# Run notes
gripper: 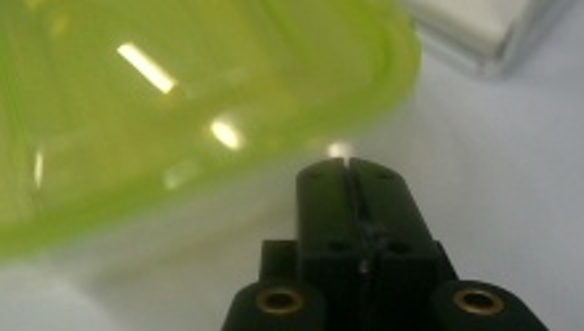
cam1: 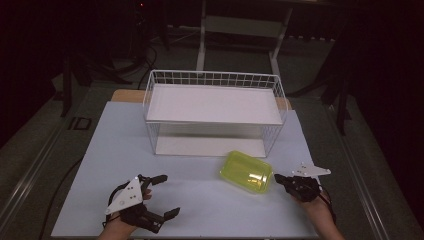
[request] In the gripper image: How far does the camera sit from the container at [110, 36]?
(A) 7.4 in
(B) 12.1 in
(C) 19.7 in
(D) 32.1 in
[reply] (A)
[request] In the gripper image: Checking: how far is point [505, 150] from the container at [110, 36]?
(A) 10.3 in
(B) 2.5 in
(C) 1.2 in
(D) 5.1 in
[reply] (D)
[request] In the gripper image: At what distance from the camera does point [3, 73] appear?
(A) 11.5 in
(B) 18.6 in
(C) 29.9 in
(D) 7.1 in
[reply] (D)
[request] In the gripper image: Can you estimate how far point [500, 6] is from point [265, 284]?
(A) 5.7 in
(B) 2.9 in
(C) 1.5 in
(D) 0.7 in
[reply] (A)
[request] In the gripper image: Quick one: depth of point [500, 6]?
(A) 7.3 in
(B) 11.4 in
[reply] (A)
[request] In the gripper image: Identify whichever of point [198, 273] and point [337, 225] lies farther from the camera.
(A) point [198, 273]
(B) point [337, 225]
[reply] (A)
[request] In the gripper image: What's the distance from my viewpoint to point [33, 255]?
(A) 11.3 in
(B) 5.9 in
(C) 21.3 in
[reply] (B)
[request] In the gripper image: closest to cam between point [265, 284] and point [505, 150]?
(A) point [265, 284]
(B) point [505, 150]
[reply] (A)
